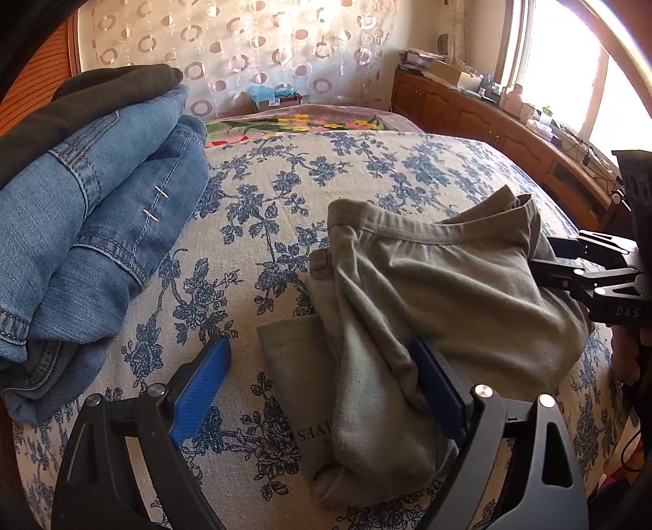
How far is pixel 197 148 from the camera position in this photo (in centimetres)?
18.1

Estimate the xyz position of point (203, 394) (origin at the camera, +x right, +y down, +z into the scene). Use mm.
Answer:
(-45, 46, 82)

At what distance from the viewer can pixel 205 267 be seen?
0.15m

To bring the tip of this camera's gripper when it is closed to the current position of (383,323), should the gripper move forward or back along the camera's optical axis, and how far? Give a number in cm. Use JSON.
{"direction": "back", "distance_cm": 3.0}

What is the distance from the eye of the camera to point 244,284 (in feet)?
0.47

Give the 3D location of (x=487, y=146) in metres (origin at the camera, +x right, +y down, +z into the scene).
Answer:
(0.301, -0.229, 0.338)

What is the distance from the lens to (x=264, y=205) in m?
0.19

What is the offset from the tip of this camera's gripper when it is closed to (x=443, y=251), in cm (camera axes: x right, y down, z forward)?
(7.0, -4.7, 0.0)

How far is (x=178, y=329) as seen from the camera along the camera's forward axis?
123 mm

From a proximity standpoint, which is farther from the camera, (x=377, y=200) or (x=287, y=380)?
(x=377, y=200)

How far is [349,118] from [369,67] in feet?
3.25

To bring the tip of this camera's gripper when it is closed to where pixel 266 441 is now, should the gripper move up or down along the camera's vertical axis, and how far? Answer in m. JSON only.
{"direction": "down", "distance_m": 0.040}

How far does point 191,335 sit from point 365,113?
4.463ft

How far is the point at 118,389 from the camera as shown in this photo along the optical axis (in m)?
0.10

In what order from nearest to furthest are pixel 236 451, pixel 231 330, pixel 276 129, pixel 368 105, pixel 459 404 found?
pixel 459 404 < pixel 236 451 < pixel 231 330 < pixel 276 129 < pixel 368 105

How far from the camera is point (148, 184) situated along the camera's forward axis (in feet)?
0.42

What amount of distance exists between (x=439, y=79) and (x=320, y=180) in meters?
1.83

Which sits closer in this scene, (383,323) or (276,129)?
(383,323)

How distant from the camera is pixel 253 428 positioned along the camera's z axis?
97 millimetres

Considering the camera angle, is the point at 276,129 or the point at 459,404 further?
the point at 276,129

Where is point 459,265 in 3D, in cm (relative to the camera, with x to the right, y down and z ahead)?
(7.7, -0.5, 12.5)

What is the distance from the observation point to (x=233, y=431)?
9.5cm

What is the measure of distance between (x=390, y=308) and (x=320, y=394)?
1.96 inches

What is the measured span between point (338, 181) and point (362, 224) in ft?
0.34

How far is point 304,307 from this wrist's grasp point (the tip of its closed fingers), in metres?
0.02

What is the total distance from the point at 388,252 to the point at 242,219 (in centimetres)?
11.0

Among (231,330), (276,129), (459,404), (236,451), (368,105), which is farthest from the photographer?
(368,105)
